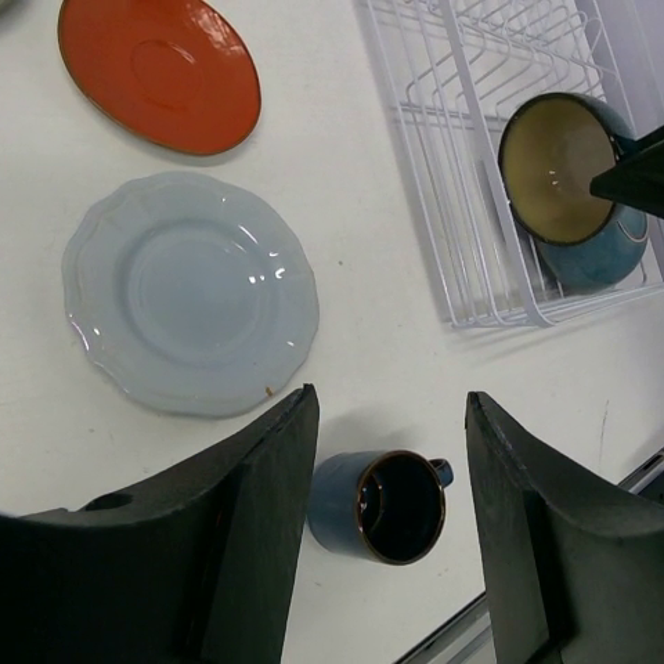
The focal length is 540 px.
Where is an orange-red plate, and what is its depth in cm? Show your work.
Pixel: (162, 65)
Endpoints: (72, 77), (256, 77)
Span in the image = 256 - 72 = 184 px
True span: about 11.5 cm
Distance from the camera = focal length * true span / span in the image = 540 * 11.5 / 184 = 33.8 cm
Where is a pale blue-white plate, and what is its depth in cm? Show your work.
Pixel: (190, 282)
Endpoints: (99, 202), (282, 385)
Span in the image = sqrt((282 - 99)^2 + (385 - 202)^2) = 259 px
True span: about 14.8 cm
Distance from the camera = focal length * true span / span in the image = 540 * 14.8 / 259 = 30.9 cm
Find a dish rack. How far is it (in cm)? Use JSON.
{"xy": [464, 61], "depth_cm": 37.7}
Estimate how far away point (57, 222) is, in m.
0.298
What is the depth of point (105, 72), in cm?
31.7
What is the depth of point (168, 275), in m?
0.323
